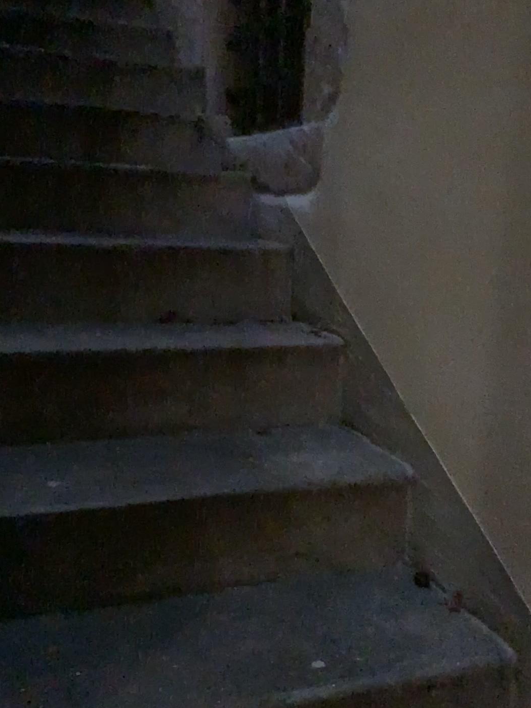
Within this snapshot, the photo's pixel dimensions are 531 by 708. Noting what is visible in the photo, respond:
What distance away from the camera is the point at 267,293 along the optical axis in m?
1.99

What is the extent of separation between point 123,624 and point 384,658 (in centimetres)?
40

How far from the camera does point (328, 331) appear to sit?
72.3 inches

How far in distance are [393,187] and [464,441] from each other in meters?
0.51

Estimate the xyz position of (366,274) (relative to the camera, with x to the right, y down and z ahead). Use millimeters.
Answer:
(208, -163, 1662)

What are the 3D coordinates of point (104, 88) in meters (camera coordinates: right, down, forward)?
(-0.51, -0.84, 2.56)

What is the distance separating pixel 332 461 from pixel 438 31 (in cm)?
79

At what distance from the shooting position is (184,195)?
2.23m

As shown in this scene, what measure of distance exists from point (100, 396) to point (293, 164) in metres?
0.83

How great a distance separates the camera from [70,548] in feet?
4.23

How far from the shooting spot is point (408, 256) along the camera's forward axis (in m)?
1.50

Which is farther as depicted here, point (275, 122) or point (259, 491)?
point (275, 122)

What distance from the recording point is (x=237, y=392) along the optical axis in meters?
1.69

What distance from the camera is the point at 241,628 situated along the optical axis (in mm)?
1267

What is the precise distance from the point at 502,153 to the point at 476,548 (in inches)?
25.3

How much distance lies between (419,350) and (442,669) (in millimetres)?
551

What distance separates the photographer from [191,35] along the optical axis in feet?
9.75

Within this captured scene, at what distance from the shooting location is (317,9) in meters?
1.91

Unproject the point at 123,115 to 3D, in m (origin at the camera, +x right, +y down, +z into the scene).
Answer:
(-0.43, -0.73, 2.46)
